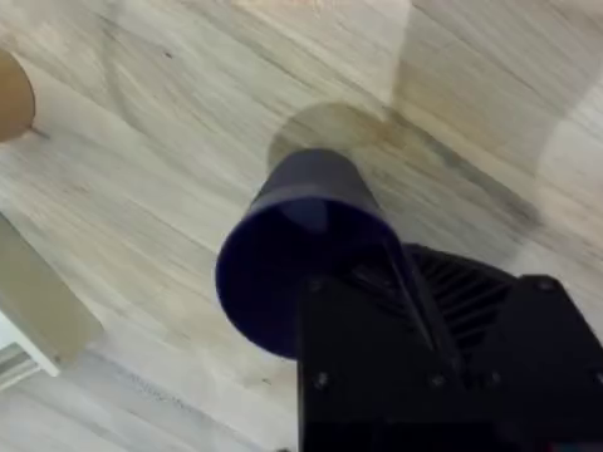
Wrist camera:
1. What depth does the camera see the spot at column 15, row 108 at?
Around 256 mm
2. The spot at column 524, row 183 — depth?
Around 253 mm
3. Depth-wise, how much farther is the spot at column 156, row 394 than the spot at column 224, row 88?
Around 111 mm
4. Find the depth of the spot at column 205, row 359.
Around 340 mm
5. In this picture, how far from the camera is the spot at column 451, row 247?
Around 275 mm
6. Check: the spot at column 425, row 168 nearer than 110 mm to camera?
Nope
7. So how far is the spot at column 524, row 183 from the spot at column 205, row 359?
Around 245 mm
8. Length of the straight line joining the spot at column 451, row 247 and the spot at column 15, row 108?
Around 265 mm
